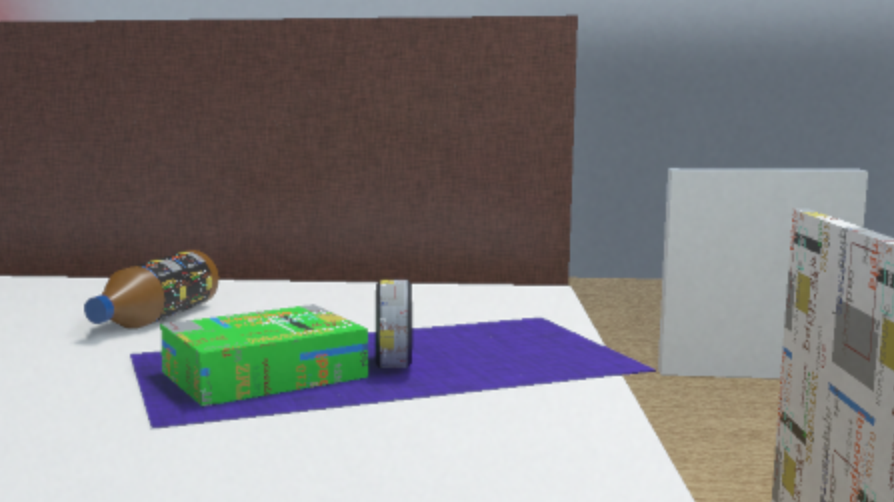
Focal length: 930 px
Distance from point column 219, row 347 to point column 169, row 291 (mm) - 283 mm
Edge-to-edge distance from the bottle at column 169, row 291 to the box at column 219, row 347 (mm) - 137 mm
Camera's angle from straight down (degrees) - 80°
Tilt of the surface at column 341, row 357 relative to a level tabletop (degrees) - 90°
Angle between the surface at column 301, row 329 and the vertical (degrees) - 88°
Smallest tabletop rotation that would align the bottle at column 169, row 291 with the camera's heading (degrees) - 18°
